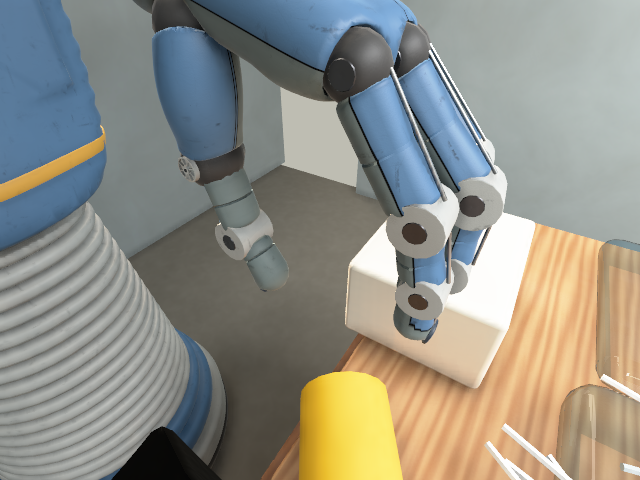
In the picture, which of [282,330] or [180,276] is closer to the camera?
[282,330]

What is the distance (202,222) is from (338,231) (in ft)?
2.516

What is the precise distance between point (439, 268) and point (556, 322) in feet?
1.453

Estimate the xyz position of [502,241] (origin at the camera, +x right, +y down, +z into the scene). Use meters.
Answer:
(0.232, 0.002, 0.453)

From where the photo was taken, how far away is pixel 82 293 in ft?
2.102

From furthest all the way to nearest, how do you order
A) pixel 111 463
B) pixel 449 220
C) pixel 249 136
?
1. pixel 249 136
2. pixel 111 463
3. pixel 449 220

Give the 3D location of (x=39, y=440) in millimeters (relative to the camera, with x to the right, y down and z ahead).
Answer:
(-527, 377, 669)

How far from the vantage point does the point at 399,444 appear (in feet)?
1.226

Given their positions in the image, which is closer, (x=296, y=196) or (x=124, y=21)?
(x=124, y=21)

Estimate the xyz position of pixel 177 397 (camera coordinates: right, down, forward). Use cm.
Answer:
(-36.1, 39.9, 90.1)

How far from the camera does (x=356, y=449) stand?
0.286 metres

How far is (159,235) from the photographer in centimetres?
187.3

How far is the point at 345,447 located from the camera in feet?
0.945

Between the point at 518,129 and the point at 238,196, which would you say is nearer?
the point at 238,196

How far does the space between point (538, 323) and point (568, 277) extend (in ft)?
0.434

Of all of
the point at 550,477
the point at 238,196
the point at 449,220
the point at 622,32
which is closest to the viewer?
the point at 449,220

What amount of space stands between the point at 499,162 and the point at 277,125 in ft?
4.603

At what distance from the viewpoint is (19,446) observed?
667 millimetres

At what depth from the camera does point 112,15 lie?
1.348 meters

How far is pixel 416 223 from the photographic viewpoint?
0.154 metres

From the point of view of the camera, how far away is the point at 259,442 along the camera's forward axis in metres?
1.081

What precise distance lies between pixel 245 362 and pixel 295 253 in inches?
25.13

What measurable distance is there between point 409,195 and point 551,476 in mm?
373
